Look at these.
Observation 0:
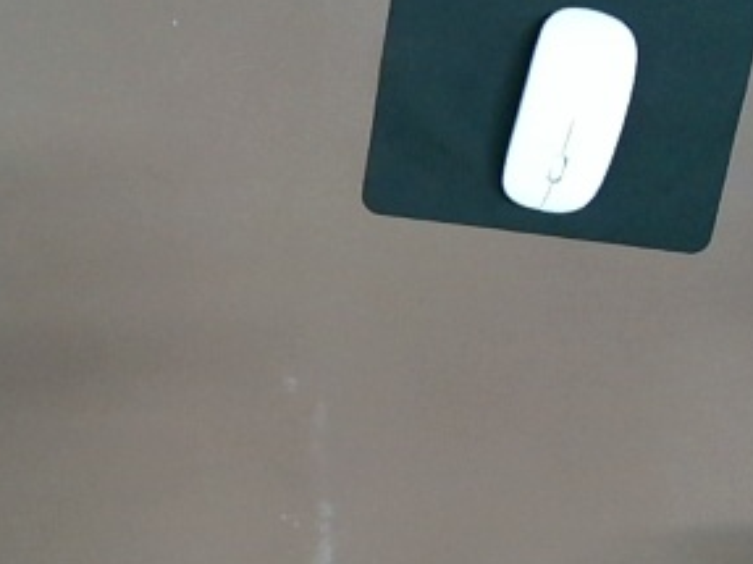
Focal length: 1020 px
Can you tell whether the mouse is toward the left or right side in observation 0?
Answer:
right
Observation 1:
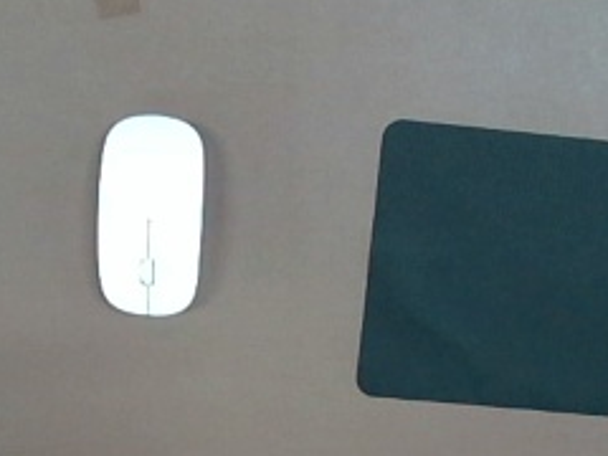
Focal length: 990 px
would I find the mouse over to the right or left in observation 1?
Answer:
left
